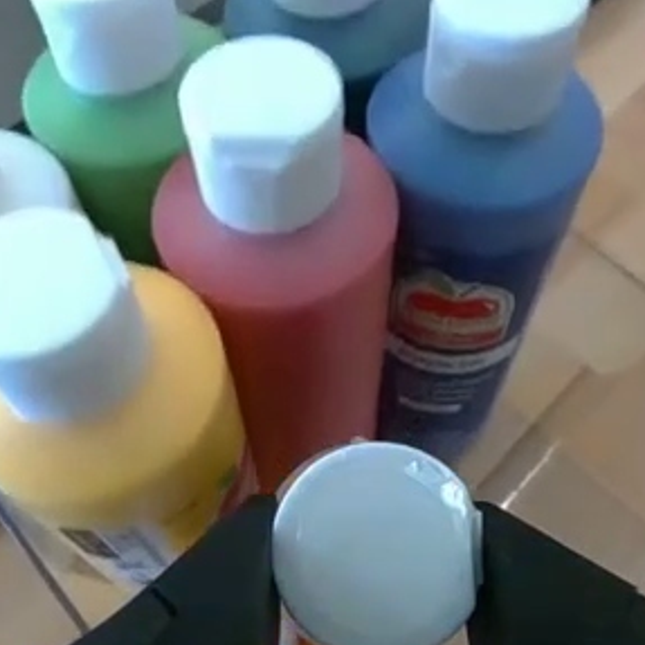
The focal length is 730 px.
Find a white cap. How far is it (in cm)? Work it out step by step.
Pixel: (259, 95)
Endpoints: (260, 37), (260, 232)
Size in the image = 232 - 37 = 195 px
Physical size ~ 3.3 cm
Distance from the camera = focal length * physical size / size in the image = 730 * 3.3 / 195 = 12.4 cm
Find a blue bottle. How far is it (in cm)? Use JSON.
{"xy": [365, 25], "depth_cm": 16.1}
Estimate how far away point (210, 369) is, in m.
0.131
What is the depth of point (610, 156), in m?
0.330
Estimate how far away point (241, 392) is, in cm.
16.7
